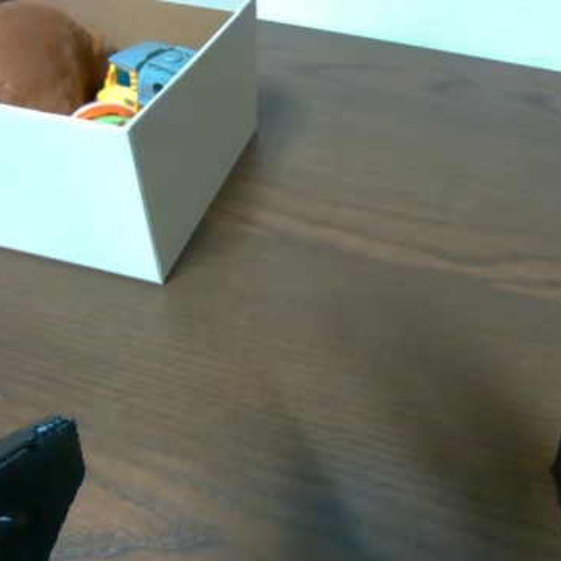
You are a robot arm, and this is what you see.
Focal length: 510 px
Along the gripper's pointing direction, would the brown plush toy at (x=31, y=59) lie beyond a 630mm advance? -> No
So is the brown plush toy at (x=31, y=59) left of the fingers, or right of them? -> Left
